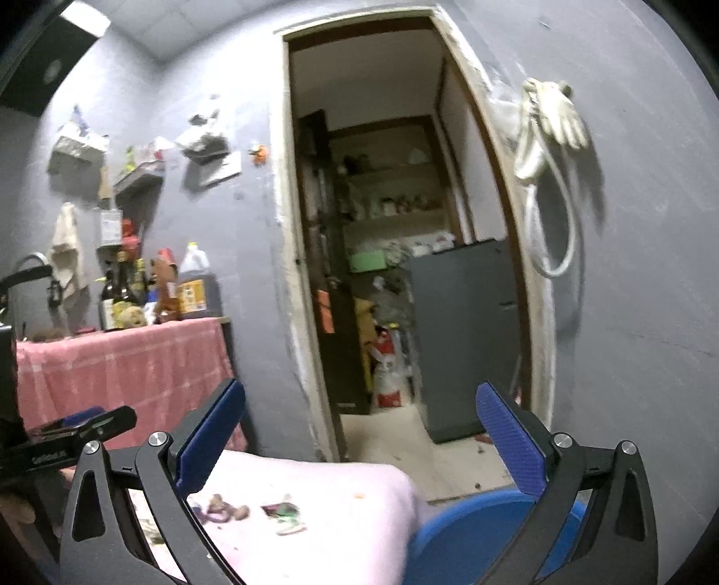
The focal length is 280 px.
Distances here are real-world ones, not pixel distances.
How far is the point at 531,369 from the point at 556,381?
0.311 ft

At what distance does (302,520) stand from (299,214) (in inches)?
31.00

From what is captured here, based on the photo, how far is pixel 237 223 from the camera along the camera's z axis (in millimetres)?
789

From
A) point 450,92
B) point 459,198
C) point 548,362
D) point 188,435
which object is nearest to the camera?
point 188,435

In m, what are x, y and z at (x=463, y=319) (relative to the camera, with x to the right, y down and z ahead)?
(0.431, 0.079, 1.061)

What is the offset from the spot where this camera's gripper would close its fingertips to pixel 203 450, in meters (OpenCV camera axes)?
(-0.050, 0.011, -0.061)

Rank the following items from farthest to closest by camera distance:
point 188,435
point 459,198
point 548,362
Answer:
1. point 459,198
2. point 548,362
3. point 188,435

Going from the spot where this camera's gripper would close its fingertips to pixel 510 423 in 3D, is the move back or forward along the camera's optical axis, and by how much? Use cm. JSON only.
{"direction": "back", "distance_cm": 5.4}

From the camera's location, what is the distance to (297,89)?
1.394 m

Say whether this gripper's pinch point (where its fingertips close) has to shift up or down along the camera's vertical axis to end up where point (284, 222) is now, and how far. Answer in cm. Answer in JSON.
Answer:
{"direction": "up", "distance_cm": 26.5}

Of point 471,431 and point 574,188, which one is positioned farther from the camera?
point 471,431

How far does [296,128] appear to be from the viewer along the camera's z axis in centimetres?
86.2

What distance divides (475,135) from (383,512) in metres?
1.598

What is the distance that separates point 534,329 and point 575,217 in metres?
0.353

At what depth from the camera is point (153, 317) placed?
674 mm

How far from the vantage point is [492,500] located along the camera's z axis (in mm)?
295

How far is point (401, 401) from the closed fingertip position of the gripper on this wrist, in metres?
1.629

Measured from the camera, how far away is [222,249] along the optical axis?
0.798 m

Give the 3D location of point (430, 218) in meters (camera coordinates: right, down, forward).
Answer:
(0.547, -0.607, 1.944)

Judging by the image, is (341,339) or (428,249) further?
(428,249)

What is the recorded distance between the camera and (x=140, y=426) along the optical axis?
0.381 meters

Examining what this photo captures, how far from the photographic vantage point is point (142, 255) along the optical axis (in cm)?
85.6

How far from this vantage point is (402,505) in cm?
26.6

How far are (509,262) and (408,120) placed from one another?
1.556m

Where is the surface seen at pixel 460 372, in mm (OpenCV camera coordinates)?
(434, 304, 1068)

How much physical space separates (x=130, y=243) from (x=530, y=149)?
1391 mm

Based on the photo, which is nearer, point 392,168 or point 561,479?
point 561,479
